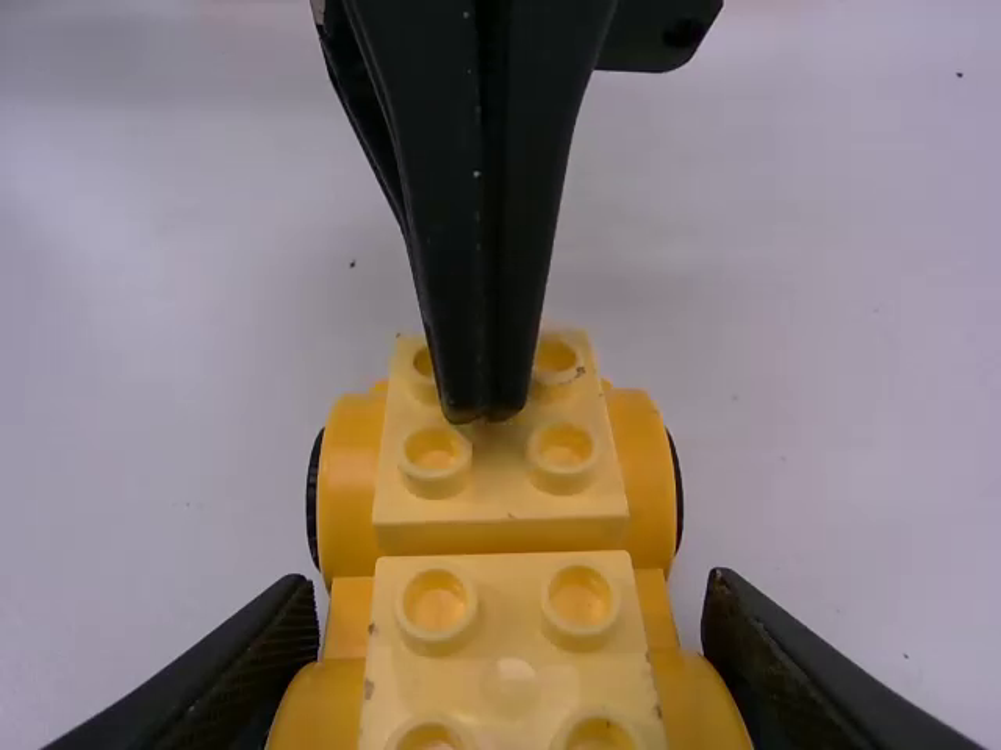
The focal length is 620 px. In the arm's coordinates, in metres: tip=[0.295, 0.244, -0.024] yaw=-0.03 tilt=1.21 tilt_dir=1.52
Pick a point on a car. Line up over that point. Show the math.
Car: pixel (504, 486)
Going straight down, the gripper lands at: (506, 606)
Offset right in the picture ≈ 0.000 m
Offset up in the picture ≈ 0.005 m
Picture right, in the arm's axes = (cos(yaw), sin(yaw)) = (cos(-0.03), sin(-0.03)) = (1.000, -0.030)
Picture up, in the arm's axes = (-sin(yaw), cos(yaw)) = (0.030, 1.000)
Move = offset right · picture right + offset up · picture up = 0.000 · (1.000, -0.030) + 0.005 · (0.030, 1.000) = (0.000, 0.005) m
Target = tip + move = (0.295, 0.244) + (0.000, 0.005) = (0.295, 0.249) m
Length of the move = √(0.000² + 0.005²) = 0.005 m
Lined up before the move (within 0.02 m)? 0.005 < 0.02, so yes
